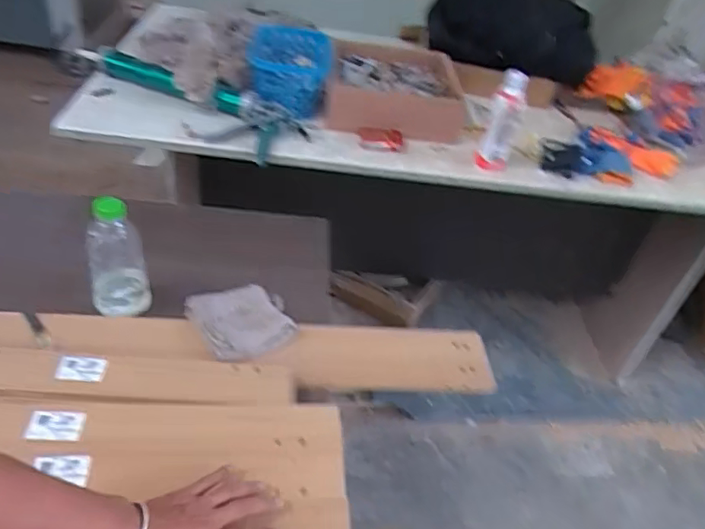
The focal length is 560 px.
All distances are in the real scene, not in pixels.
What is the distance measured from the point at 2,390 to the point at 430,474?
1091 millimetres

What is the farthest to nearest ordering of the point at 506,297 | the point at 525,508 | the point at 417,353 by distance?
the point at 506,297
the point at 525,508
the point at 417,353

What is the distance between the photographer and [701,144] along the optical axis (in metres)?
1.362

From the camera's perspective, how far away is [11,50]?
243.2 centimetres

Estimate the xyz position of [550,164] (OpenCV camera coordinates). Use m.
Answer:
(0.435, -0.218, 1.220)

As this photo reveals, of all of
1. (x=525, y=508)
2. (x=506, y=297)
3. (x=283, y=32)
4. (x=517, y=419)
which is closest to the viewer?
(x=283, y=32)

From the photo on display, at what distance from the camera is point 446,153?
1.186 m

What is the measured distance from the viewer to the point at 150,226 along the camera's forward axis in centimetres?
120.9

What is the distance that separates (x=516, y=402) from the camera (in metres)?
1.672

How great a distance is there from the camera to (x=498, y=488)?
1508 millimetres

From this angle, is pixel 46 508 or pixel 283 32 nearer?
pixel 46 508

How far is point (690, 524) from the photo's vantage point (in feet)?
4.951

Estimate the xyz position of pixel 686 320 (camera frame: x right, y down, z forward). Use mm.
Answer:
(1148, 193, 1902)

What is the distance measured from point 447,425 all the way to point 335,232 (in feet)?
2.177

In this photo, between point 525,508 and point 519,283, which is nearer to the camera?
point 525,508

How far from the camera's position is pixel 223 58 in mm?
1150

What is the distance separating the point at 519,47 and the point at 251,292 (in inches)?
37.27

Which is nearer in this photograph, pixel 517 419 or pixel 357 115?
pixel 357 115

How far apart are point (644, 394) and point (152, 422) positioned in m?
1.536

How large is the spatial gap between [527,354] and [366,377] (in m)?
1.068

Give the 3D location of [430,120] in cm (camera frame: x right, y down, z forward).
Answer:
(17.2, -31.4, 122.4)

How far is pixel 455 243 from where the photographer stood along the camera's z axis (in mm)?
1616

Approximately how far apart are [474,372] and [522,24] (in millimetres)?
894
